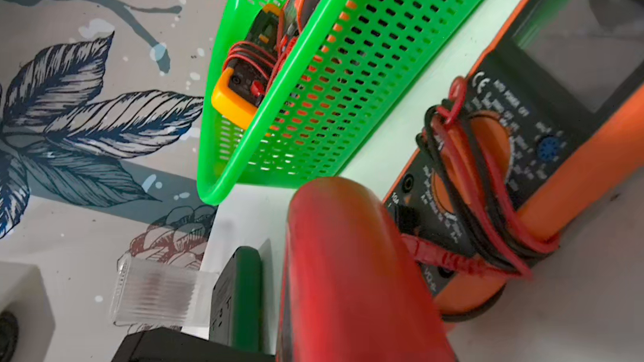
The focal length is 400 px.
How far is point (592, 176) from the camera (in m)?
0.14
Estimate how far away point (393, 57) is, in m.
0.27
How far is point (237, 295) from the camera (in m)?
0.40
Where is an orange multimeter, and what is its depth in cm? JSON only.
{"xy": [624, 47], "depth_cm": 13.3}
